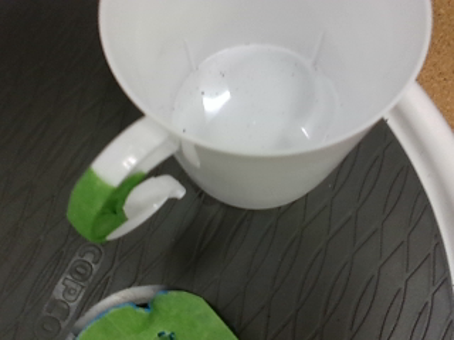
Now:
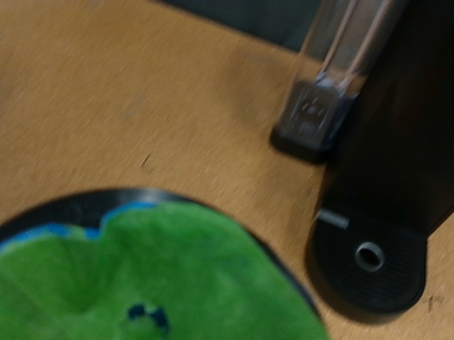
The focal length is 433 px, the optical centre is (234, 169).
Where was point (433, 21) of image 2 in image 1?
out of view
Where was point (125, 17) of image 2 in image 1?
out of view
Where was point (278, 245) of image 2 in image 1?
out of view
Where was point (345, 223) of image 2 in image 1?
out of view
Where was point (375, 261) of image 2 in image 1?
out of view
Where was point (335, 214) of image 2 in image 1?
out of view
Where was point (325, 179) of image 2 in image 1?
out of view
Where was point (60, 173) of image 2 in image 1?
out of view
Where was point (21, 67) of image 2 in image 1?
out of view
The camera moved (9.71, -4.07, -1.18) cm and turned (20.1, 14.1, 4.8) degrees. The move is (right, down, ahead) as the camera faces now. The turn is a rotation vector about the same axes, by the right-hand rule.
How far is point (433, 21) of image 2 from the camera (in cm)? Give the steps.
In image 1: out of view, so can't triangulate
Estimated depth ≈ 30.3 cm
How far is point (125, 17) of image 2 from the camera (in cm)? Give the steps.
In image 1: out of view, so can't triangulate
Estimated depth ≈ 64.8 cm
